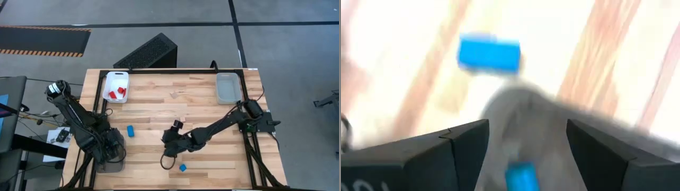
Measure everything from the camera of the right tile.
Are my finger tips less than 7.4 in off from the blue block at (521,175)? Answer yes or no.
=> yes
